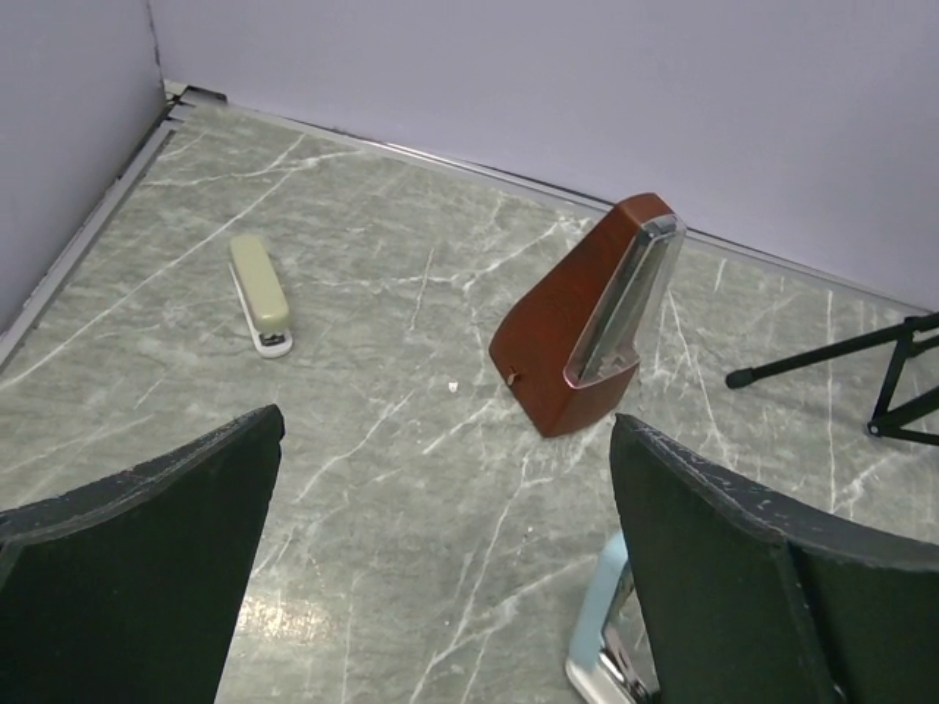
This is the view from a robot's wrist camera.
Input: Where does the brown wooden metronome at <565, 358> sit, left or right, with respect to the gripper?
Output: Right, I think.
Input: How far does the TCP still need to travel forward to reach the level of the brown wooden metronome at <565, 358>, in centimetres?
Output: The brown wooden metronome at <565, 358> is 20.0 centimetres ahead.
